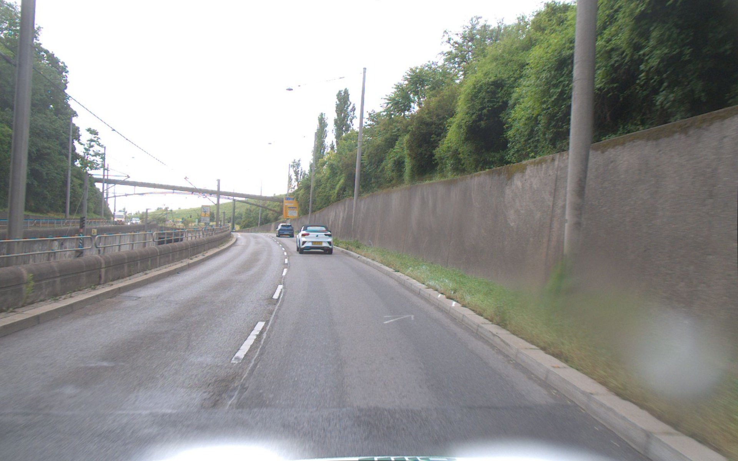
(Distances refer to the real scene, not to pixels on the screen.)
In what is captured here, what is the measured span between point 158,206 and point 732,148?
67.5m

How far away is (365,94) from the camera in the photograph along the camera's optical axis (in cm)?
4387

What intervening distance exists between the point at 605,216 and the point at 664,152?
60.9 inches

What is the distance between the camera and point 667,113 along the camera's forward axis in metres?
10.9

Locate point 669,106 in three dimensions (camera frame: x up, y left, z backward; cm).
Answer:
(185, -476, -1003)

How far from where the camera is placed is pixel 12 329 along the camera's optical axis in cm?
848

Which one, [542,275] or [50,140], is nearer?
[542,275]

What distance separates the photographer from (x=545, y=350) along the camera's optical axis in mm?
7071

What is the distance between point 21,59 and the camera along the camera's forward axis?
35.3 ft

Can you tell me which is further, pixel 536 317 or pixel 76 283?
pixel 76 283

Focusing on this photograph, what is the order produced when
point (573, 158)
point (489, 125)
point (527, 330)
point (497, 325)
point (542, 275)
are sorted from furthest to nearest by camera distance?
point (489, 125) > point (542, 275) > point (573, 158) > point (497, 325) > point (527, 330)

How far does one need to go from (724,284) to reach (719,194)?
904 mm

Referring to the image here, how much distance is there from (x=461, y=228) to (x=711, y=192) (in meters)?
11.0

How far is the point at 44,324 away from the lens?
29.6 ft

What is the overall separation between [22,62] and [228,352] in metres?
6.88

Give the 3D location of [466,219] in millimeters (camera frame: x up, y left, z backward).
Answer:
(201, -2505, -16997)

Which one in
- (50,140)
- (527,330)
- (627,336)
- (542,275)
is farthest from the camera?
(50,140)

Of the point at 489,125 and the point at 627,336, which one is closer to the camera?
the point at 627,336

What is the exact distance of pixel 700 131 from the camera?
676 centimetres

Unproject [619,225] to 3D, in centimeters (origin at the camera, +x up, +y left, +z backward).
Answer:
(2, -329, -836)

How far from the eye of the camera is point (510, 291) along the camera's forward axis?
1171 cm

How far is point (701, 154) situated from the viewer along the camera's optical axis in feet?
22.0

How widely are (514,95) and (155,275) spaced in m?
10.5
